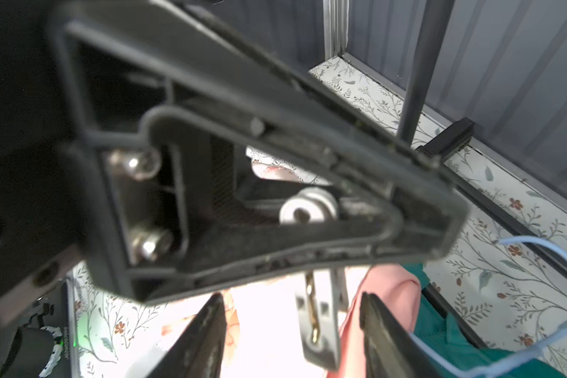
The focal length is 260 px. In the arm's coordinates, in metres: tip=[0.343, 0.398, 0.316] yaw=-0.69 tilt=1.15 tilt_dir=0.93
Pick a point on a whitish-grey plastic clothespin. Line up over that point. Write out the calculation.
Whitish-grey plastic clothespin: at (319, 326)
Going straight down, the gripper lands at: (298, 308)
Offset right in the image ≈ 0.008 m
Offset up in the image ≈ -0.009 m
Image right, in the arm's axes = (cos(yaw), sin(yaw)) = (cos(-0.69), sin(-0.69)) = (0.771, -0.637)
Image up, in the arm's axes = (-sin(yaw), cos(yaw)) = (0.637, 0.771)
Move = offset right × image right + offset up × image up = 0.008 × (0.771, -0.637) + (-0.009) × (0.637, 0.771) = (0.000, -0.012) m
New position = tip + move = (0.343, 0.398) + (0.000, -0.012) = (0.343, 0.386) m
Distance to move = √(0.000² + (-0.012)²) = 0.012 m
Lined up before moving (within 0.02 m)? 0.012 < 0.02, so yes
